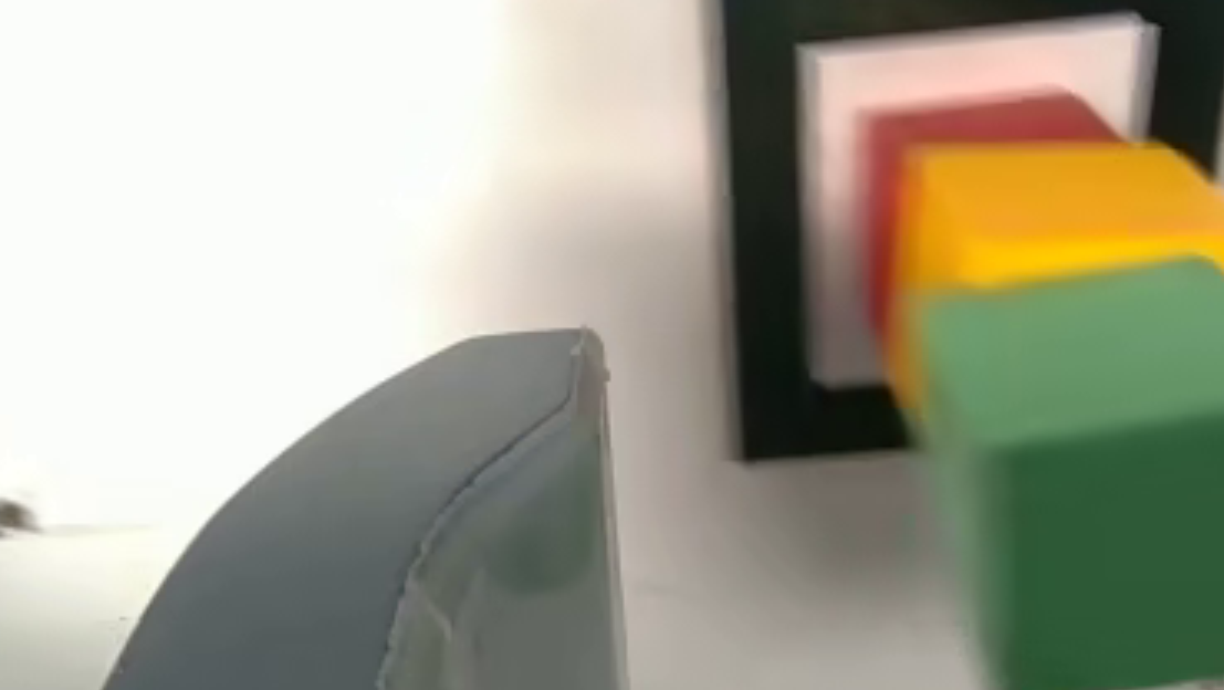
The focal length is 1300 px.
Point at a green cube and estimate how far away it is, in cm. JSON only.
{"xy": [1132, 442], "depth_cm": 14.9}
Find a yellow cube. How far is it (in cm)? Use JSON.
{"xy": [990, 213], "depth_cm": 18.7}
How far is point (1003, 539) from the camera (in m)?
0.156
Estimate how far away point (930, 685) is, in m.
0.316
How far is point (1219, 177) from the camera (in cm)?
24.9
